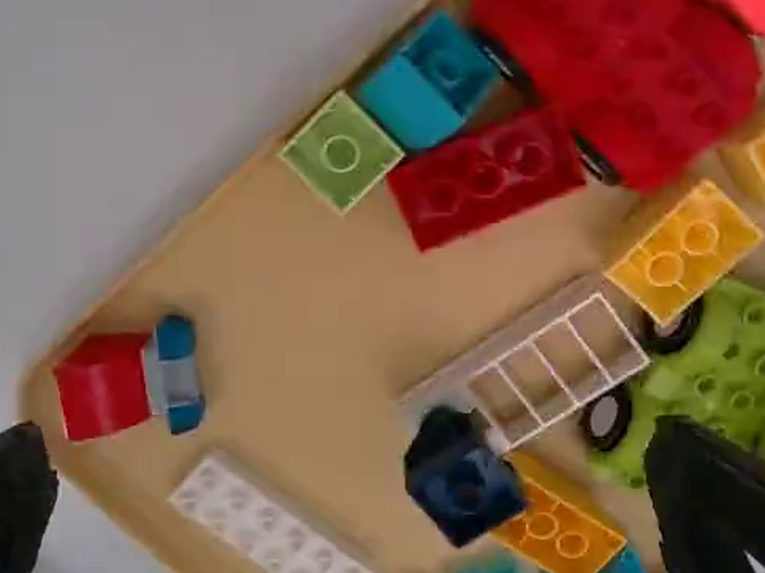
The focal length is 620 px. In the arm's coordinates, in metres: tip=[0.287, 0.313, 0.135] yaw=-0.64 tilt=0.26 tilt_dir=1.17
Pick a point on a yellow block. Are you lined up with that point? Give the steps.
Yellow block: at (685, 249)
Where the gripper would land: (376, 234)
Error right in the picture ≈ 0.113 m
Error up in the picture ≈ -0.001 m
Picture right, in the arm's axes = (cos(yaw), sin(yaw)) = (cos(-0.64), sin(-0.64)) = (0.802, -0.597)
Picture up, in the arm's axes = (-sin(yaw), cos(yaw)) = (0.597, 0.802)
Move = error right * picture right + error up * picture up = 0.113 * (0.802, -0.597) + (-0.001) * (0.597, 0.802) = (0.090, -0.068) m
Goal = tip + move = (0.287, 0.313) + (0.090, -0.068) = (0.377, 0.245) m
Length of the move = sqrt(0.090^2 + (-0.068)^2) = 0.113 m
Lined up (within 0.02 m)? 0.113 >= 0.02, so no
